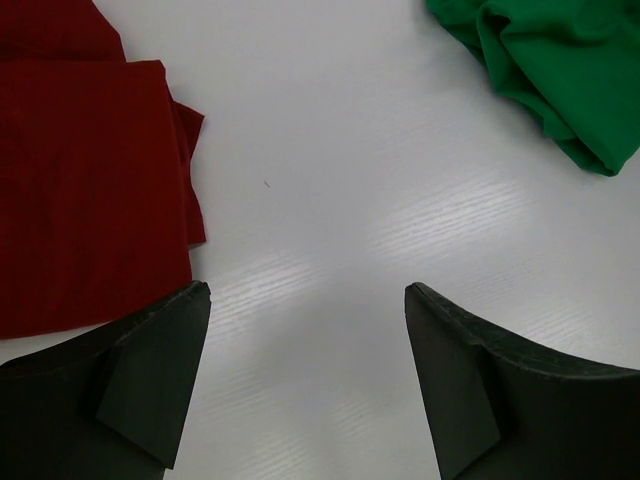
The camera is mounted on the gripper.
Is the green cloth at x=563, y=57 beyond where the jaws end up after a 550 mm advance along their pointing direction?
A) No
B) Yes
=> A
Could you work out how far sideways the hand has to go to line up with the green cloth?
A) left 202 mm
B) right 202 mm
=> B
